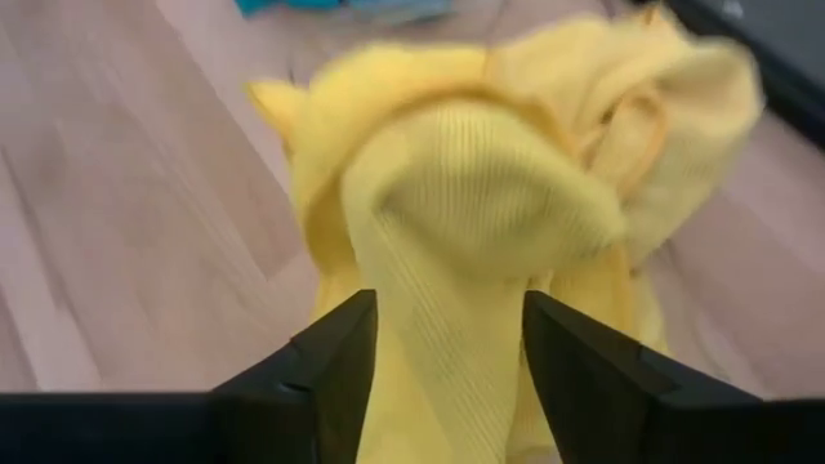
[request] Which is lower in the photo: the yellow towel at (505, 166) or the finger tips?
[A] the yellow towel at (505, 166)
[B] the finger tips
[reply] B
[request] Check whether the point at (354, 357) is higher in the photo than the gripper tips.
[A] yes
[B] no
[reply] B
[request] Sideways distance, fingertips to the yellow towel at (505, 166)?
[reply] right by 1.8 centimeters
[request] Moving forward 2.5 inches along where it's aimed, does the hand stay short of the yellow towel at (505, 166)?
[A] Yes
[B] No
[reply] B
